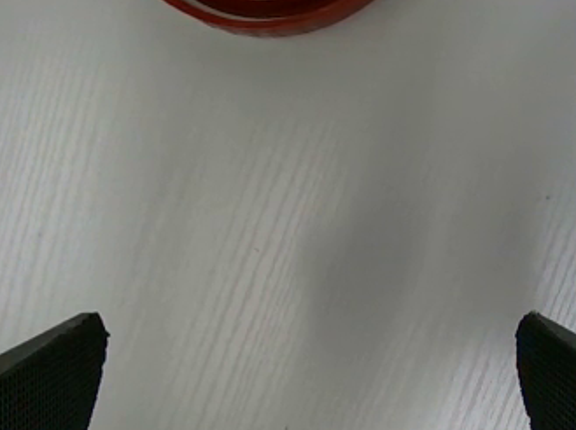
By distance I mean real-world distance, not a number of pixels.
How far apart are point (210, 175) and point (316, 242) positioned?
4.4 centimetres

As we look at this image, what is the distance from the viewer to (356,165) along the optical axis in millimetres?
236

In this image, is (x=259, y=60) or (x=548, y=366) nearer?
(x=548, y=366)

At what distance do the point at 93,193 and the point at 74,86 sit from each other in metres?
0.040

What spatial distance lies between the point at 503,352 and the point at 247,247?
0.313 ft

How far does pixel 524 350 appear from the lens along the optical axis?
142 millimetres

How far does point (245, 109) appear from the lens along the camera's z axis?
0.797 feet

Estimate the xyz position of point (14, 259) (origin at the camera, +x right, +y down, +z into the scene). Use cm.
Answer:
(-10.4, 1.7, 26.5)

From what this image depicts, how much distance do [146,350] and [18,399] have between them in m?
0.148

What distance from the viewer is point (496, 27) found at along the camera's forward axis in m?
0.224

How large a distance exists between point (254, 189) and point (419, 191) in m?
0.057

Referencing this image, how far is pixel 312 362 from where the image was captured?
242mm

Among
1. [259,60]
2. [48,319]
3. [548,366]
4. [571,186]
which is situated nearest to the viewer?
[548,366]

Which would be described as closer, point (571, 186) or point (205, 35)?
point (571, 186)

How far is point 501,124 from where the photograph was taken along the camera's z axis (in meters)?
0.225

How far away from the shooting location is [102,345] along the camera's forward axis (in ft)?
0.504

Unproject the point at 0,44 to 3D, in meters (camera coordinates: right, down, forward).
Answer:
(-0.107, -0.064, 0.262)

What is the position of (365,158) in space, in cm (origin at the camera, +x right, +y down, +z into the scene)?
(2.7, -1.9, 23.5)

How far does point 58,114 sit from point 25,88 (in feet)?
0.054

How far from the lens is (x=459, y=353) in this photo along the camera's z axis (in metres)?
0.231

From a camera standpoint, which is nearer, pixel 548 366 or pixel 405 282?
pixel 548 366

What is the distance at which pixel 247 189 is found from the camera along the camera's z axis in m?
0.244

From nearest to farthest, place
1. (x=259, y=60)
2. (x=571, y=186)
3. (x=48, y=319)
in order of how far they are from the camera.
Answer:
(x=571, y=186) < (x=259, y=60) < (x=48, y=319)
